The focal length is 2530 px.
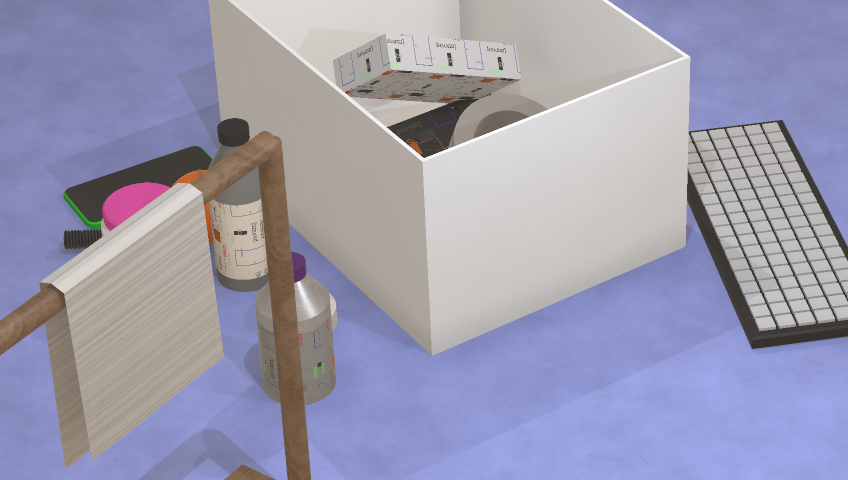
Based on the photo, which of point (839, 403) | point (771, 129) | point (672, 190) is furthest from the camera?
point (771, 129)

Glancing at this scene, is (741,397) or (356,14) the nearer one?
(741,397)

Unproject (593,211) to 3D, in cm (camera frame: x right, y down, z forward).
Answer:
(16.1, -2.7, 240.7)

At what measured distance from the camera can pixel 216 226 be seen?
2441mm

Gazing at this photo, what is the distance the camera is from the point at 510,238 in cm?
236.2

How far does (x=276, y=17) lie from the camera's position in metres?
2.596

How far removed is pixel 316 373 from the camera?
91.03 inches

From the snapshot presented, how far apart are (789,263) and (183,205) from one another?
0.776 m

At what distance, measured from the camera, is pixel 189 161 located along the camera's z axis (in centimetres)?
265.1

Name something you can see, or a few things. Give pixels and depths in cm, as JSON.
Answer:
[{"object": "box", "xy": [426, 69], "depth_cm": 251.1}, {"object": "bottle", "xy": [238, 219], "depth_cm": 242.3}]

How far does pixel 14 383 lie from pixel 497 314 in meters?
0.460

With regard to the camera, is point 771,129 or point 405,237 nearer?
point 405,237

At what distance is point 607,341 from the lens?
238.7 cm

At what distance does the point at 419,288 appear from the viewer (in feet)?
7.713

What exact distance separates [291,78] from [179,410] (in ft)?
1.129

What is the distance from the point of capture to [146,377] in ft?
6.300

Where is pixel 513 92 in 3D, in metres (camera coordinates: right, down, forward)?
(0.095, -0.157, 2.691)

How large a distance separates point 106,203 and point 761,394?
650 millimetres
